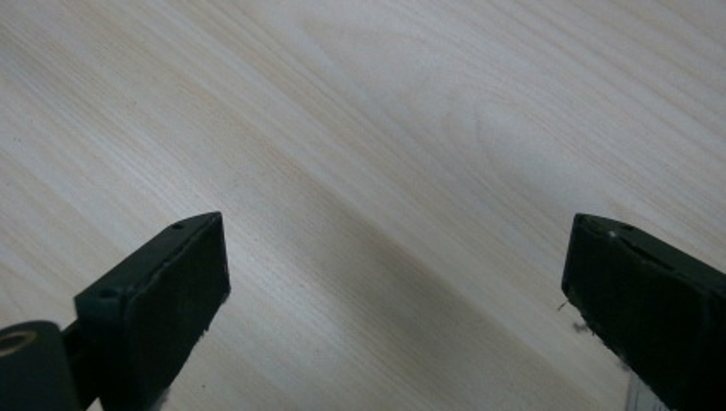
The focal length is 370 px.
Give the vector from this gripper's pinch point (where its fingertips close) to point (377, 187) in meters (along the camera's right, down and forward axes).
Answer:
(-0.002, -0.014, 0.051)

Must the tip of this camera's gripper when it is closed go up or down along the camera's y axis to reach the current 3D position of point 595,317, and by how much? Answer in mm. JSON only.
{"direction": "down", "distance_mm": 19}

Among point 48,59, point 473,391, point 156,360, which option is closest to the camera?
point 156,360

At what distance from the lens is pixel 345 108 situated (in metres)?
0.167

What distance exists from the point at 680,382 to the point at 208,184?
167 mm

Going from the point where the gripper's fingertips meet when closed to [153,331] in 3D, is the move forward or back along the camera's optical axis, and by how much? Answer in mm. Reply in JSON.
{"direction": "back", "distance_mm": 48}

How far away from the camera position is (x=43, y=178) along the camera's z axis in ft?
0.566

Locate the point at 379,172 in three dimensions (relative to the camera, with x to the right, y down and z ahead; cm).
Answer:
(0.7, -1.4, 16.4)

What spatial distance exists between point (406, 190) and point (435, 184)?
0.042 feet

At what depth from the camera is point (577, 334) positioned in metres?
0.153

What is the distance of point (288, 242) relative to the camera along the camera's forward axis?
163 mm

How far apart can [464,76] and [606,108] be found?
6.3 centimetres

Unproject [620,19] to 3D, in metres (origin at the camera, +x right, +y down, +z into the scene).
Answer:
(0.114, -0.082, 0.163)

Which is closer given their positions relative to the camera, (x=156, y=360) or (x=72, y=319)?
(x=156, y=360)

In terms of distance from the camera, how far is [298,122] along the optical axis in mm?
168

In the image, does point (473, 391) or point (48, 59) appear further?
point (48, 59)

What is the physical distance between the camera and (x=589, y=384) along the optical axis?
15.1cm

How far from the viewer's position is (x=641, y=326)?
0.070 metres

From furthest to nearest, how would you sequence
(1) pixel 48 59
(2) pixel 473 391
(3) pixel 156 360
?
(1) pixel 48 59 → (2) pixel 473 391 → (3) pixel 156 360

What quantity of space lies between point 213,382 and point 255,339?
0.086 ft

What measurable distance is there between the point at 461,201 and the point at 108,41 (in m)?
0.181

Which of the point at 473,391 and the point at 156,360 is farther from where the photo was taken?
the point at 473,391

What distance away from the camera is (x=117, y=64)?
0.575 ft

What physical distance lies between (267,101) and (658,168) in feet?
0.564

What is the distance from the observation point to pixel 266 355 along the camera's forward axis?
0.160 m

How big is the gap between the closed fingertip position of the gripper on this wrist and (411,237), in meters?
0.050

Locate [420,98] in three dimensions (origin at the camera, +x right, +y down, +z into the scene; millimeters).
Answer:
(26, -47, 165)
